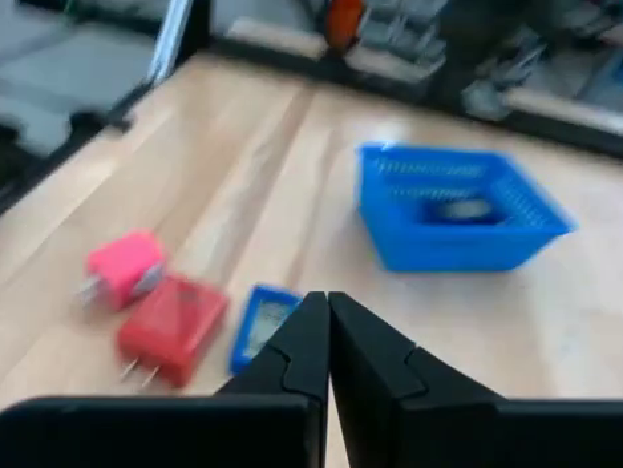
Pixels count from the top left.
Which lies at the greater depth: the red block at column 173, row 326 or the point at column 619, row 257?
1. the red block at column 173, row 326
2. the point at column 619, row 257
2
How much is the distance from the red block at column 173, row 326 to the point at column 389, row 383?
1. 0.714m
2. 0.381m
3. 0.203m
3
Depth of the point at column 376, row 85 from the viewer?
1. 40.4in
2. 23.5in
2
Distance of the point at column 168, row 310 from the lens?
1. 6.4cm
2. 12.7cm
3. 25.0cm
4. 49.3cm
3
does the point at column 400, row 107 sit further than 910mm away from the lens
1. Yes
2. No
2
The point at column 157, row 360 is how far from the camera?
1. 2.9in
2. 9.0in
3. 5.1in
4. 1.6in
2
